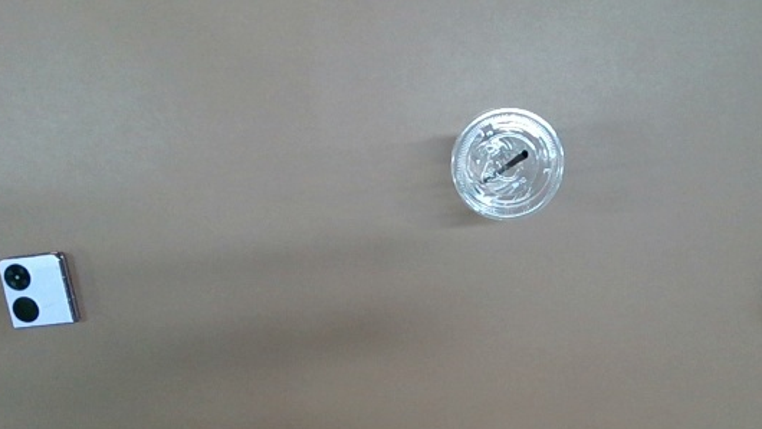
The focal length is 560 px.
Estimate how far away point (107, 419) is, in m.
0.699
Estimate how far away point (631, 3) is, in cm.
58.3
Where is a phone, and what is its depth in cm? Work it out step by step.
Pixel: (38, 290)
Opposite edges: (30, 257), (47, 325)
Size in pixels = sqrt((47 - 30)^2 + (325 - 257)^2) = 70 px
True size: about 8.3 cm
Depth = focal length * true size / size in pixels = 560 * 8.3 / 70 = 66.4 cm
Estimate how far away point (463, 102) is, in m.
0.609
